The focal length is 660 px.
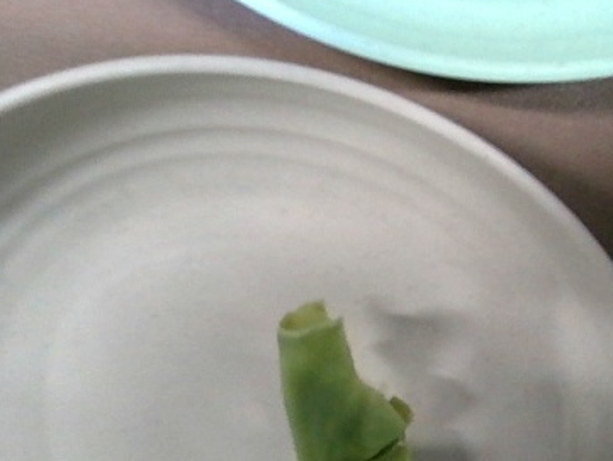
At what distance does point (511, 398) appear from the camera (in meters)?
0.147

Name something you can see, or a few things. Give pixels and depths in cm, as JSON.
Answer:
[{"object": "lettuce", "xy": [328, 438], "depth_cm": 13.7}, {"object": "beige plate", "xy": [90, 320], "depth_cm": 15.9}]

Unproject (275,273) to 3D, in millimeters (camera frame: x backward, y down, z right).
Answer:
(-149, 10, -6)

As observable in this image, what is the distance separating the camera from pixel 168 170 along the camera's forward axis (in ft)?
0.484

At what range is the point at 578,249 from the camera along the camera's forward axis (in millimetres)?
128

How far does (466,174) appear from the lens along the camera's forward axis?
0.435ft

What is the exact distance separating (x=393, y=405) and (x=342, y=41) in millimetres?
80

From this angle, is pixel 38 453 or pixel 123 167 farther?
pixel 38 453

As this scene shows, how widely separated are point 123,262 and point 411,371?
0.070 m

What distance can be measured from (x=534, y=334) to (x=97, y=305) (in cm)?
10.0

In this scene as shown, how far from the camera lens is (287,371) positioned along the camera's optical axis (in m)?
0.135

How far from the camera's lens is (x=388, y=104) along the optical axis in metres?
0.126

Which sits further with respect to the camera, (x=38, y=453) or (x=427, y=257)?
(x=38, y=453)

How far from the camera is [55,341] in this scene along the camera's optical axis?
162 mm

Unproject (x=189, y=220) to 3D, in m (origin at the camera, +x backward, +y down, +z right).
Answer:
(-0.149, -0.002, -0.025)

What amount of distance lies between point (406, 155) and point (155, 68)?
0.051 meters

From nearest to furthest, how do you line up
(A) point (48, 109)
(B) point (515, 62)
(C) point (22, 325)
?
(B) point (515, 62), (A) point (48, 109), (C) point (22, 325)

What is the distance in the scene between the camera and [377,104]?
0.413ft
